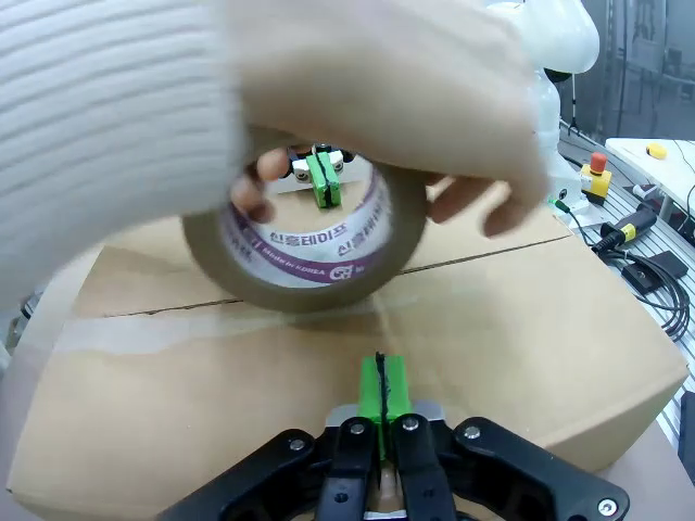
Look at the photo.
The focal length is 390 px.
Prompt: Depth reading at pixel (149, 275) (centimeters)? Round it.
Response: 24 centimeters

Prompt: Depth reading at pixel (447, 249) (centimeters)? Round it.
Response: 24 centimeters

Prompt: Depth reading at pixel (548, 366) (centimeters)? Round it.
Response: 16 centimeters

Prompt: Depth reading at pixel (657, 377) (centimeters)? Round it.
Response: 15 centimeters

